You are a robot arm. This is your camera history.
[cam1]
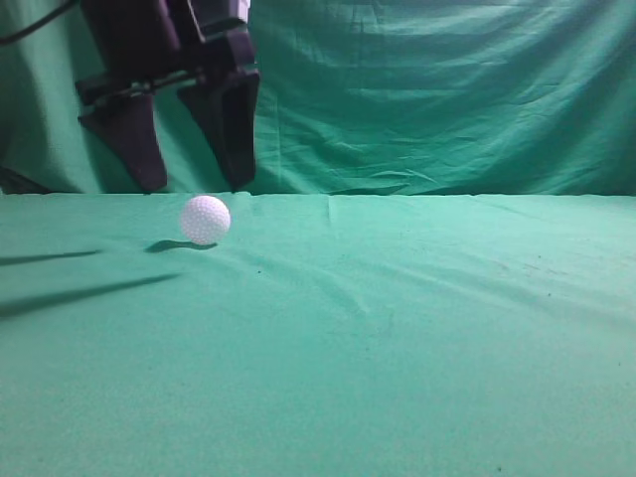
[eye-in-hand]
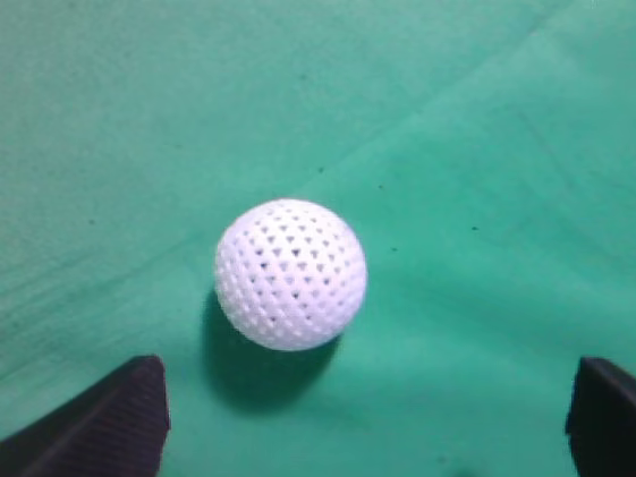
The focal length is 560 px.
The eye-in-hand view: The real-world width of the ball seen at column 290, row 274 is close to 4 cm.
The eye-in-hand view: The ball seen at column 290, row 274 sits 13 cm from the camera.
